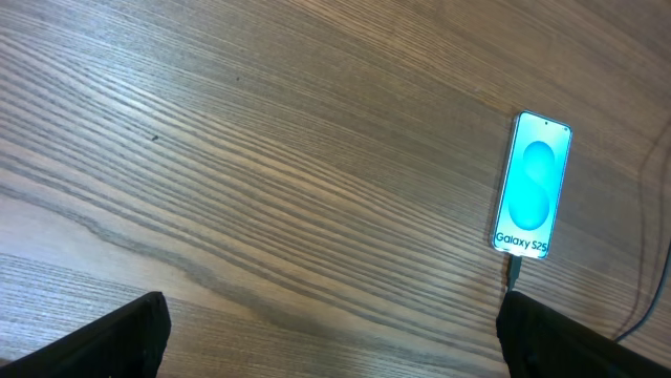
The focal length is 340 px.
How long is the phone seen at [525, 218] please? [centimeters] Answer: 14.6
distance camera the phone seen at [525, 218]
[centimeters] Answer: 35.0
